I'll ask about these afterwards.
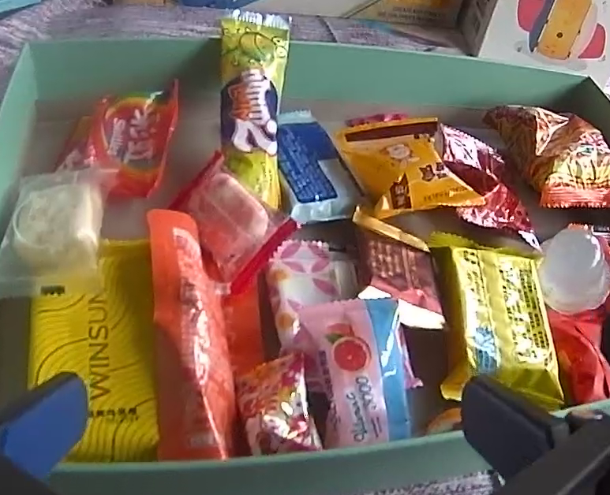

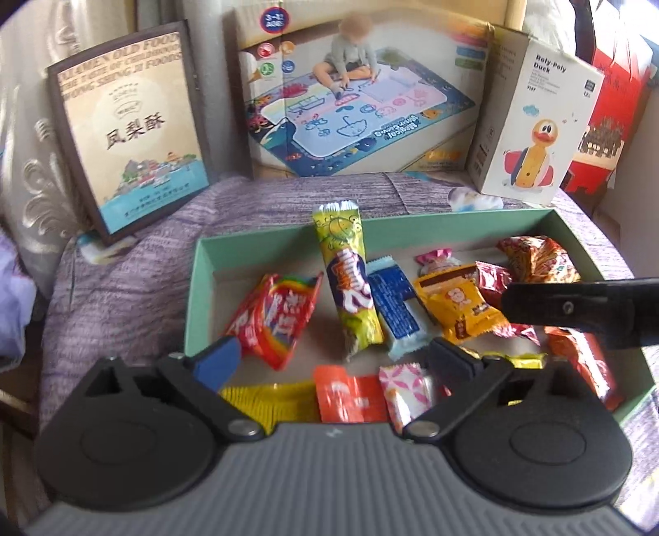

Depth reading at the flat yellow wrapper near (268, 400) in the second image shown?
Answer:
7.5 inches from the camera.
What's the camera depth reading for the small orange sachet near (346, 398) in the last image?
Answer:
Roughly 7.3 inches from the viewpoint.
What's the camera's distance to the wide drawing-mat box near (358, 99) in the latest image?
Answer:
That's 12.7 inches.
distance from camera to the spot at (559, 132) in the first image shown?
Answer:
About 13.8 inches.
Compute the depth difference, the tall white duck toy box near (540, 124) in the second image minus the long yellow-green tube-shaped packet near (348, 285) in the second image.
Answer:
The gap is 2.6 inches.
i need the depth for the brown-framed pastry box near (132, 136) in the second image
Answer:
The brown-framed pastry box near (132, 136) in the second image sits about 10.4 inches away.
